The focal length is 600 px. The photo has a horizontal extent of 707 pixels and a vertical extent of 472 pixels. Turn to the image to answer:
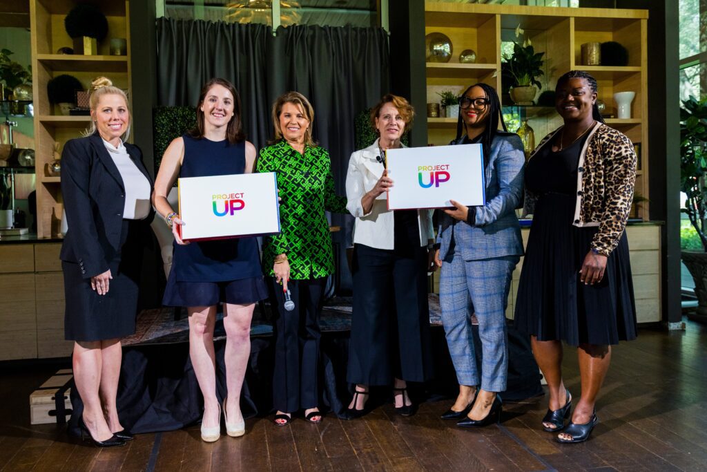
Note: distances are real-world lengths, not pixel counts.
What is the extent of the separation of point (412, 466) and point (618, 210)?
125 centimetres

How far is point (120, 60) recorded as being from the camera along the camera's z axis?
4.27 m

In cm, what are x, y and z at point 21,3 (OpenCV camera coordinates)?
(-241, -169, 439)

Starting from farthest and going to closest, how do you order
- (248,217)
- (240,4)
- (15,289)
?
(240,4), (15,289), (248,217)

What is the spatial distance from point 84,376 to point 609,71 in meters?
4.55

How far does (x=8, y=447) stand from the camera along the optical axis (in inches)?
103

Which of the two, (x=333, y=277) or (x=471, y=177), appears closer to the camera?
(x=471, y=177)

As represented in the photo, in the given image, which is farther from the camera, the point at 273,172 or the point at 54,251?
the point at 54,251

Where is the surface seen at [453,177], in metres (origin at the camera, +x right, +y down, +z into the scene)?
(0.41, -0.24, 2.49)

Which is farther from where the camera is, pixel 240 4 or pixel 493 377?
pixel 240 4

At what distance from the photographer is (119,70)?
177 inches

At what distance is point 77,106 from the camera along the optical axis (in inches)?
171

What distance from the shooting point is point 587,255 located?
236cm

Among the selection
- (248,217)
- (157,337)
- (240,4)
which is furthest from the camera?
(240,4)

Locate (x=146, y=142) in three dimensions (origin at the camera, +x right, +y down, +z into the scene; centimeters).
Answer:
(-139, -63, 403)

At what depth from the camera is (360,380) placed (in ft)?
9.21

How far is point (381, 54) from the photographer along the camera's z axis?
15.4 feet

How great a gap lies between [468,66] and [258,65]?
161 centimetres

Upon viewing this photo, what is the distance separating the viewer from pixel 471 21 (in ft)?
16.1

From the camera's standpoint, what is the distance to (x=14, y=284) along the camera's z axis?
3.95m

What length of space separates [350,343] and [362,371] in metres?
0.14

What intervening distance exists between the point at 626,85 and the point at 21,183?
493 centimetres

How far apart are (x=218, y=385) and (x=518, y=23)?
380 cm
